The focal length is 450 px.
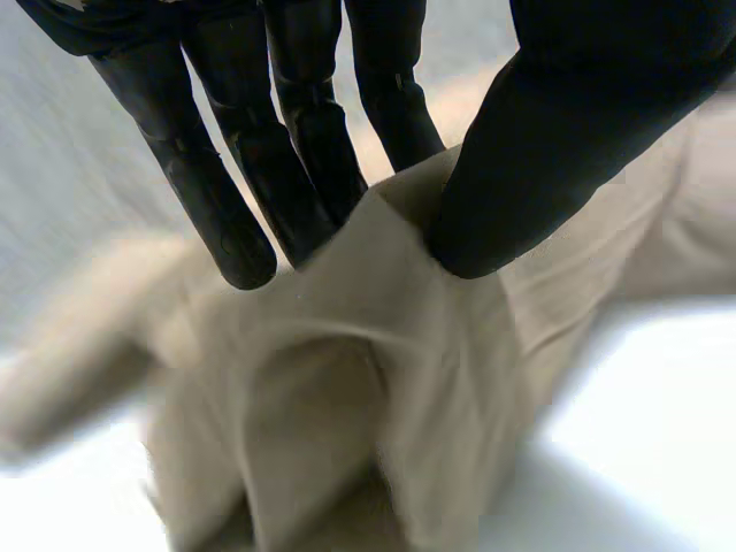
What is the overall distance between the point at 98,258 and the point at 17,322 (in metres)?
0.116

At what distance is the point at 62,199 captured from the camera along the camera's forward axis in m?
0.553

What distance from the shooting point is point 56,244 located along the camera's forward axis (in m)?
0.554

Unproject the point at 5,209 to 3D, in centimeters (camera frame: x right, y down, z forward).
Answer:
(-42.5, -8.2, 52.2)

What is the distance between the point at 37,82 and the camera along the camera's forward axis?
528 millimetres

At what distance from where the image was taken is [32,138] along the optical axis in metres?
0.530

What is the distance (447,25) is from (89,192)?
2.354 ft

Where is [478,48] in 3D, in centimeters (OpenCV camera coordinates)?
(23.1, -48.6, 94.2)

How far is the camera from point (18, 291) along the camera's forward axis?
21.14 inches

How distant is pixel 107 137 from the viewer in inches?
22.61

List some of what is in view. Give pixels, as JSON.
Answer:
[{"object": "beige cloth", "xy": [344, 391]}, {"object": "tabletop", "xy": [656, 391]}]

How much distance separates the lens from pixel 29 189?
0.533m

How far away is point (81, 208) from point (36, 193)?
0.048 meters

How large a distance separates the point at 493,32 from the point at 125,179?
802 mm

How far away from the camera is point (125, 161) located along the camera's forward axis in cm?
58.9
